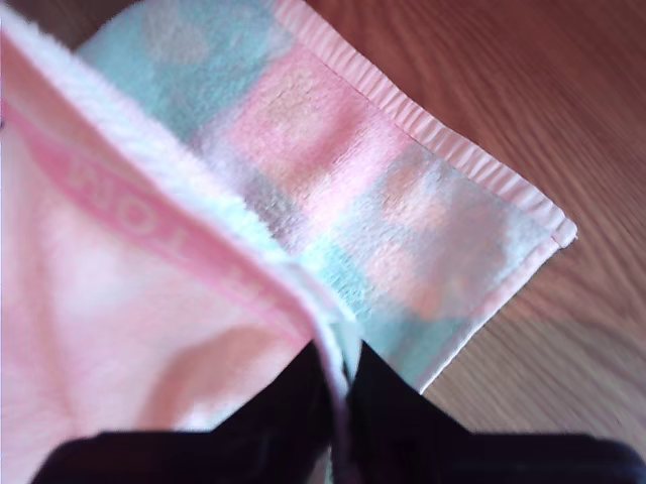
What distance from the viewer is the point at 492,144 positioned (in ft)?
0.682

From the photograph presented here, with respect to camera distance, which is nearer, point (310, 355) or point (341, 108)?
point (310, 355)

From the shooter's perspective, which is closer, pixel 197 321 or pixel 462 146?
pixel 197 321

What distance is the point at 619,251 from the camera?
7.70 inches

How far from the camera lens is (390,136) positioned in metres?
0.211

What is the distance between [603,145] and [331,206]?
12.5cm

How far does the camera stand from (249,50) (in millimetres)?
223

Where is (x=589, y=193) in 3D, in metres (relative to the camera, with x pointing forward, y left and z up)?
(0.201, -0.114, 0.023)

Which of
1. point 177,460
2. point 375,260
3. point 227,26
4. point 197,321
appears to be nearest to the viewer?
point 177,460

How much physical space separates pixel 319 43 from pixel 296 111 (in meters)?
0.037

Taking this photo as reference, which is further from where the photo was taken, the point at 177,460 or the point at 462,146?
the point at 462,146

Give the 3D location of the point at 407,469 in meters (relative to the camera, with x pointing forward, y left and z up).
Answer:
(0.062, -0.010, -0.030)

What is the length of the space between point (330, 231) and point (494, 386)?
93mm

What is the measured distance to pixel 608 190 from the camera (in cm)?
20.1

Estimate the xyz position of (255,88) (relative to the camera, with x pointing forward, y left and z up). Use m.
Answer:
(0.219, 0.035, 0.075)

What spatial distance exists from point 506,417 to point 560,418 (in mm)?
21

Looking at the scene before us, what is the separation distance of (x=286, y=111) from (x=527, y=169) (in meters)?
0.113

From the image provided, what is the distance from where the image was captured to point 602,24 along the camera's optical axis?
21.8 cm

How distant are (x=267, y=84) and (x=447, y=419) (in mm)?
182

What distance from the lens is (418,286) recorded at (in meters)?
0.196

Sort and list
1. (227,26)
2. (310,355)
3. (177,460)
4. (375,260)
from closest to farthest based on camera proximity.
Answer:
1. (177,460)
2. (310,355)
3. (375,260)
4. (227,26)

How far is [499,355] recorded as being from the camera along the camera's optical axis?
18.9 centimetres

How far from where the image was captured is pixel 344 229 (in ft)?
0.664
